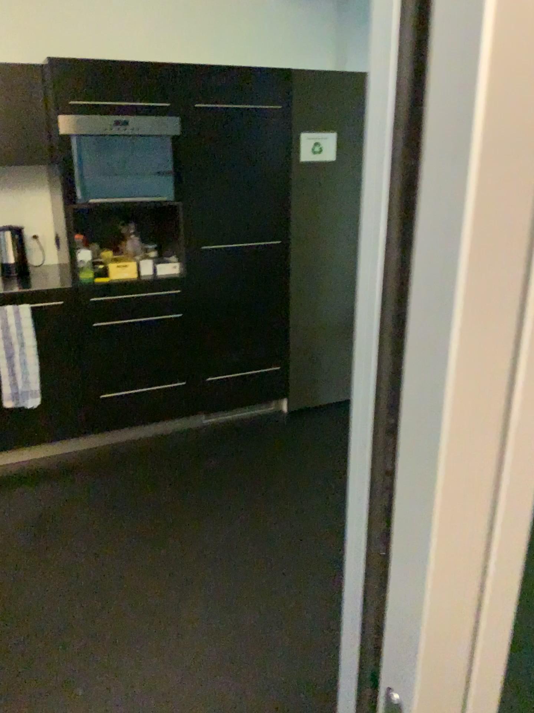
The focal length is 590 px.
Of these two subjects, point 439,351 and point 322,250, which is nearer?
point 439,351

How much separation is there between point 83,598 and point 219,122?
2184 millimetres

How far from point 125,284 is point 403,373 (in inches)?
106

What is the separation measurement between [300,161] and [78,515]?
6.76 feet

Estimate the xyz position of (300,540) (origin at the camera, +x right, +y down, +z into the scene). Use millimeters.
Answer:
(141, 782, 2422)

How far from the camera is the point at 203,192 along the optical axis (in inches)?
117

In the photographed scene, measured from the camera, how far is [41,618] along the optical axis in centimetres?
203

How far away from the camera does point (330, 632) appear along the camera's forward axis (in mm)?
1967

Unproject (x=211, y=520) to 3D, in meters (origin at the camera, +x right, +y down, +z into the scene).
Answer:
(-0.23, 0.74, 2.56)

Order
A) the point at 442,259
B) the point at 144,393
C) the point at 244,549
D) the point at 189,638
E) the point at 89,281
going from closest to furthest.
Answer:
the point at 442,259 → the point at 189,638 → the point at 244,549 → the point at 89,281 → the point at 144,393

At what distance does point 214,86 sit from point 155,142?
0.39 m

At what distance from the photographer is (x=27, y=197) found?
3.19m

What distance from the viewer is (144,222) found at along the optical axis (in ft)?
11.1

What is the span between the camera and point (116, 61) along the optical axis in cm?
272

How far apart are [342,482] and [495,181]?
8.57 ft

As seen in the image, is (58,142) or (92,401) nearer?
(58,142)

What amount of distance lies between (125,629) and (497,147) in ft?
6.71

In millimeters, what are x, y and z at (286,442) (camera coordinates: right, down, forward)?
(113, 516, 3252)

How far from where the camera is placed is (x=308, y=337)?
11.4 ft

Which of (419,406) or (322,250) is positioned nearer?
(419,406)

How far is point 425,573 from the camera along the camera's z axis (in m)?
0.41

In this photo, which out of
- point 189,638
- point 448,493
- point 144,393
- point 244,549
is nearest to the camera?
point 448,493

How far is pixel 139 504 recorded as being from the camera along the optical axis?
2.68m
